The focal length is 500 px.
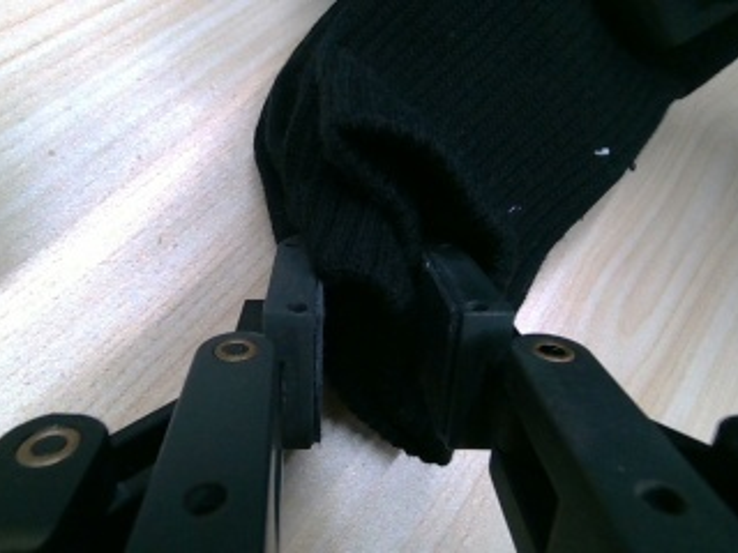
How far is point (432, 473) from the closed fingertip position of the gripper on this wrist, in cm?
4.6

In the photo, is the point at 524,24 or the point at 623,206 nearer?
the point at 524,24

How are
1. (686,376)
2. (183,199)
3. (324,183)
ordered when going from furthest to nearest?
(686,376) → (183,199) → (324,183)

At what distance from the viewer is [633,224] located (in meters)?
0.166

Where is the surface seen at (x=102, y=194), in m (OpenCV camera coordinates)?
(-0.058, -0.018, 0.105)

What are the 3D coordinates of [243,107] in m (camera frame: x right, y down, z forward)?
(-0.032, -0.043, 0.124)

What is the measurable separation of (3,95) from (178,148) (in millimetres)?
38

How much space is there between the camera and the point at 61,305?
96 millimetres

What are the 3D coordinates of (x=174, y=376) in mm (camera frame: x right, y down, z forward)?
(-40, 21, 101)

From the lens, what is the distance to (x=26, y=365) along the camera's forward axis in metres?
0.091

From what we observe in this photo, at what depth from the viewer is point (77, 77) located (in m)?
0.110

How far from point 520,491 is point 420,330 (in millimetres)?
30

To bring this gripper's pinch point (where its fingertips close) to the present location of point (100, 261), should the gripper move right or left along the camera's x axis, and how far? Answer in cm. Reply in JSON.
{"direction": "left", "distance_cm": 5.8}

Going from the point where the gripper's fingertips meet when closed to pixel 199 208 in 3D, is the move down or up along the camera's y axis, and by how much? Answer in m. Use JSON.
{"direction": "up", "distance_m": 0.018}

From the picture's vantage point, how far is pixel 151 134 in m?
0.113

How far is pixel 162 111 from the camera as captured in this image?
0.116 metres

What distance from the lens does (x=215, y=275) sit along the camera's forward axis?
110 mm

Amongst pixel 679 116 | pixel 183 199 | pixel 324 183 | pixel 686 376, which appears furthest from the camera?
pixel 679 116

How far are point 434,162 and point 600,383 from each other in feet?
0.148

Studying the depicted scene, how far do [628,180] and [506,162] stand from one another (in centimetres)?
8.7

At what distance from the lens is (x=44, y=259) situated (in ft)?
0.319

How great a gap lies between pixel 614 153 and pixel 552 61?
2.6 centimetres

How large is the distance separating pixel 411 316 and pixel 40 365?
0.235ft

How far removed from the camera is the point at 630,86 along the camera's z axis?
12.1 cm

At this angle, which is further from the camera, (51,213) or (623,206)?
(623,206)

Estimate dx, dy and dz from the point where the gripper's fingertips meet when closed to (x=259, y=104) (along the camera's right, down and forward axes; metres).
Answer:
(-0.030, -0.046, 0.014)
